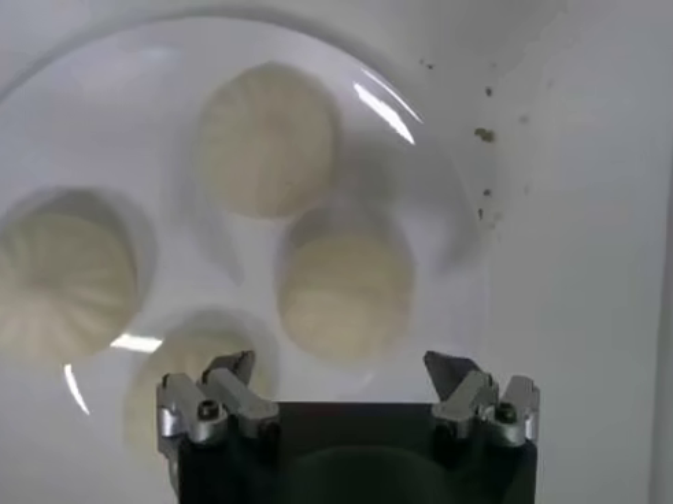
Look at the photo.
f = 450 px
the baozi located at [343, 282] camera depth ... 281 millimeters.
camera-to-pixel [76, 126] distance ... 238 millimeters.
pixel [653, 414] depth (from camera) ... 336 millimeters.
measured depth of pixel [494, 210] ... 306 millimeters.
